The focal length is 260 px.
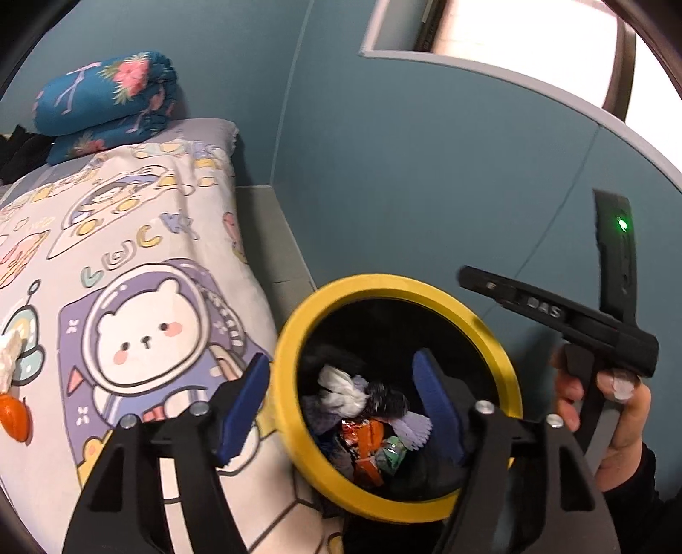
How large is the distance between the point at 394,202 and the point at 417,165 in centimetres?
10.8

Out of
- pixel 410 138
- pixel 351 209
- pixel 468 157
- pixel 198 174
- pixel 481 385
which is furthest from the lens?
pixel 351 209

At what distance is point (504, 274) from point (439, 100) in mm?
343

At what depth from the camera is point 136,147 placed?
464 millimetres

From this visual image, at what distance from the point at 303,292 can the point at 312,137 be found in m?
0.631

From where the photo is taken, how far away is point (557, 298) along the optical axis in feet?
0.381

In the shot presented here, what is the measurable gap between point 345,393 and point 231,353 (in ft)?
0.571

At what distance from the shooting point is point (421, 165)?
1.516 feet

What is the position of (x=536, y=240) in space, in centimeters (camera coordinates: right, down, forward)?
(27.1, -6.7, 28.4)

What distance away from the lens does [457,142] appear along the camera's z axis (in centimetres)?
37.1

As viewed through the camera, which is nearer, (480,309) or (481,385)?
(481,385)

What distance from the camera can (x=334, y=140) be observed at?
2.512ft

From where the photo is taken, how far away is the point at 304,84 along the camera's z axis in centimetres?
94.2

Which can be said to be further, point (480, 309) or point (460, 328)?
point (480, 309)

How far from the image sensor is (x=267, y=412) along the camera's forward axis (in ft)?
0.672

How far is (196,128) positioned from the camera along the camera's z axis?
863 mm

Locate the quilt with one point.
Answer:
(128, 239)

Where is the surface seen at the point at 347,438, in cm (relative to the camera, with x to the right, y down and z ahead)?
(1.0, 23.3, 36.3)
